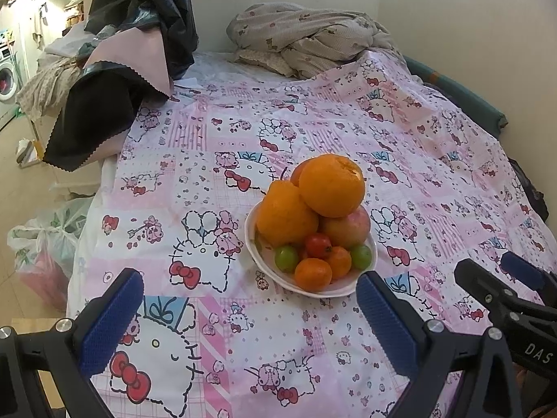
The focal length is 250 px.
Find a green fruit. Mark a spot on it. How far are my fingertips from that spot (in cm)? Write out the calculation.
Where the fingertips would meet: at (248, 264), depth ≈ 13.1 cm
Green fruit: at (286, 259), depth ≈ 31.2 cm
Forward = object depth - fingertip depth = 31.2 - 13.1 = 18.1 cm
Right of the fingertips ≈ 4.7 cm
Down from the fingertips ≈ 4.1 cm
Total distance = sqrt(forward^2 + right^2 + down^2) = sqrt(18.1^2 + 4.7^2 + 4.1^2) = 19.1 cm
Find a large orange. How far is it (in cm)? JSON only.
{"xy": [333, 186], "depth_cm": 26.7}
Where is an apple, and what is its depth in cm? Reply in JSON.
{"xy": [347, 228], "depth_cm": 31.2}
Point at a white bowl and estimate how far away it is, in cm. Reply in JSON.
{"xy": [260, 260], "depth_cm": 30.5}
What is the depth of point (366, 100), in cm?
77.2
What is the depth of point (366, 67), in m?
0.773
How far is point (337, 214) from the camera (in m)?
0.285
